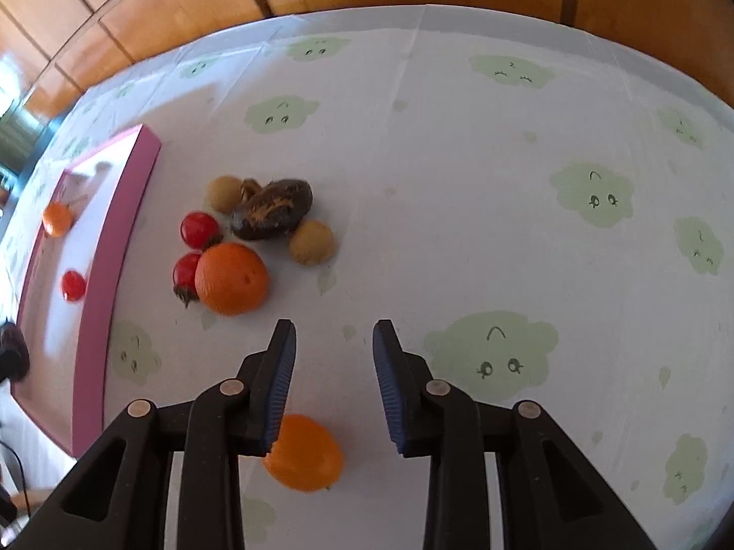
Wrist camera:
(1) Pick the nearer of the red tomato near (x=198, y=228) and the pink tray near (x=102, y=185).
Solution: The closer one is the red tomato.
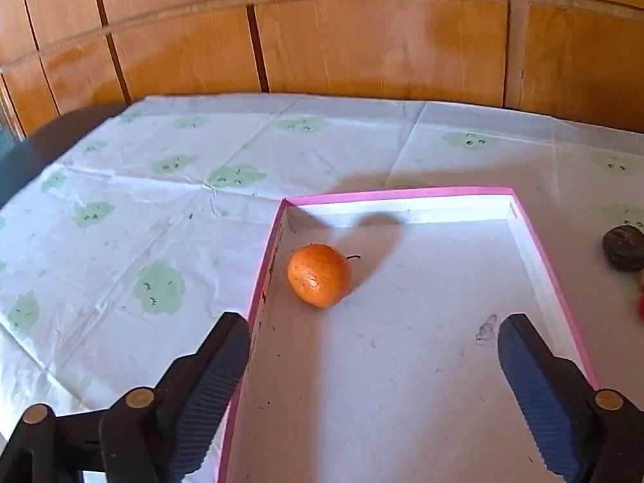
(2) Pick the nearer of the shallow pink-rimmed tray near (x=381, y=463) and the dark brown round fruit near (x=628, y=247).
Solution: The closer one is the shallow pink-rimmed tray.
